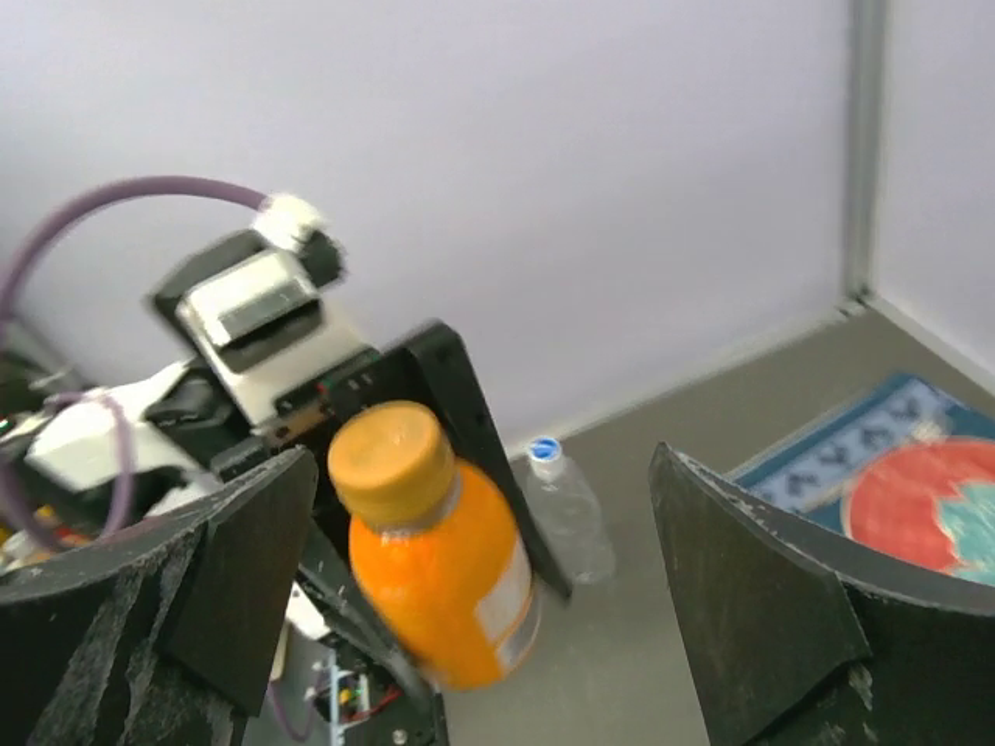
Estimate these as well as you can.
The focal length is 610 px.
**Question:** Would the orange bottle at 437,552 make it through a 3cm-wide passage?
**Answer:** no

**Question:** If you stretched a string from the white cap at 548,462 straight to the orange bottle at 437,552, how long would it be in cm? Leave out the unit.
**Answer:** 36.3

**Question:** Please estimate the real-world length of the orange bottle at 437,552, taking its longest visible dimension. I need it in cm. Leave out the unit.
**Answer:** 11.8

